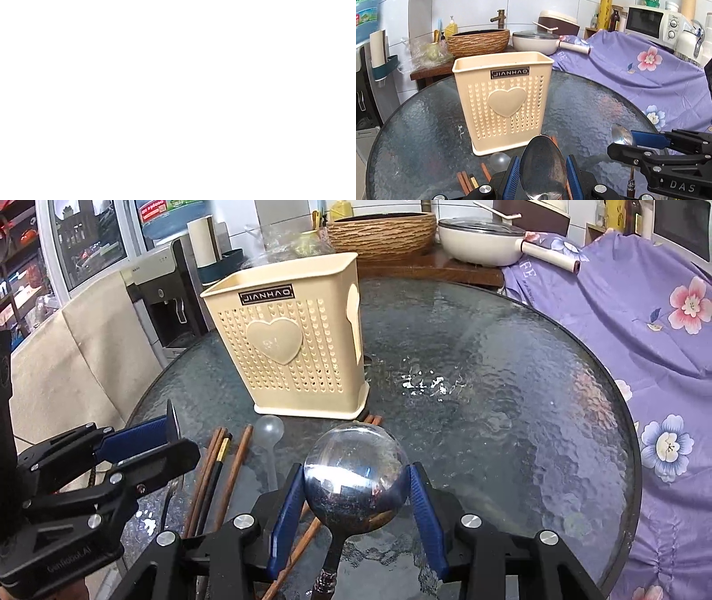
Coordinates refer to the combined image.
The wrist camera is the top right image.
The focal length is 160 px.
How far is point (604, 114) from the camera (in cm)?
41.2
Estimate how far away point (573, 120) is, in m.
0.38
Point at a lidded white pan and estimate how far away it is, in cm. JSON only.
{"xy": [536, 40], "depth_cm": 77.1}
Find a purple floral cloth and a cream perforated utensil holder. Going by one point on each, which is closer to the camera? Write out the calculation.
Purple floral cloth: pixel (635, 73), depth ≈ 75.3 cm
Cream perforated utensil holder: pixel (503, 102), depth ≈ 22.1 cm
Depths: 22.1 < 75.3
Closer to the camera: cream perforated utensil holder
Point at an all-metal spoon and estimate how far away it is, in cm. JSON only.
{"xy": [544, 172], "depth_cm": 11.6}
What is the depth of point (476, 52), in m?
0.72
